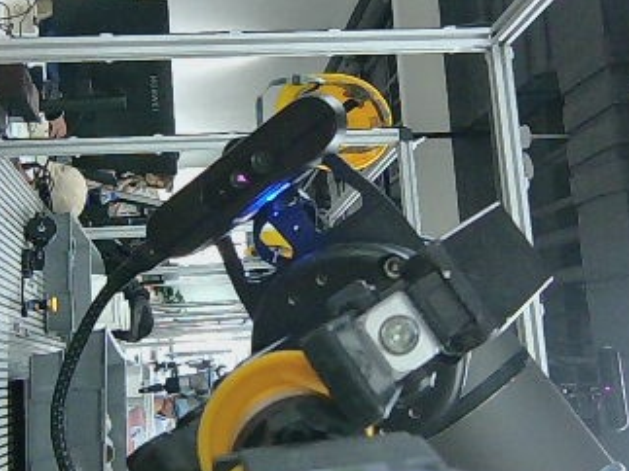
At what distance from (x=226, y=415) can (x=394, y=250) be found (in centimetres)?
11.9

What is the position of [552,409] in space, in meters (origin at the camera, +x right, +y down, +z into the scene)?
(0.108, 0.079, 0.417)

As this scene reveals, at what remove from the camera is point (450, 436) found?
40.1cm

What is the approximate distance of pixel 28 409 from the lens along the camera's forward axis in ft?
6.538

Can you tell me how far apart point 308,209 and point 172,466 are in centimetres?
12.6

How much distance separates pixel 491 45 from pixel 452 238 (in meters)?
1.230

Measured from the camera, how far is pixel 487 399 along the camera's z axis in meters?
0.407

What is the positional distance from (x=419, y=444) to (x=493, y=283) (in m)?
0.093

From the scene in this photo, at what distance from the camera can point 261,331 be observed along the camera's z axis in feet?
0.994

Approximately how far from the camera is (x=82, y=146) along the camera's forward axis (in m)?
1.972

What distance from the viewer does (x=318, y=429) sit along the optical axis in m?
0.187

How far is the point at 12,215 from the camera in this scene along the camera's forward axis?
211.1 centimetres

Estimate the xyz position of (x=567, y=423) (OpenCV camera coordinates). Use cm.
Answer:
(11.5, 8.6, 41.8)

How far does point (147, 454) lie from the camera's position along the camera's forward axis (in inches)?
9.30

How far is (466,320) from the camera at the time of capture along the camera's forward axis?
21.9cm

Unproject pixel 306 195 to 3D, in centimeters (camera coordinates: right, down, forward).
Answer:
(-0.3, -1.5, 33.0)

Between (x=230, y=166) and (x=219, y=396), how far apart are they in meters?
0.143
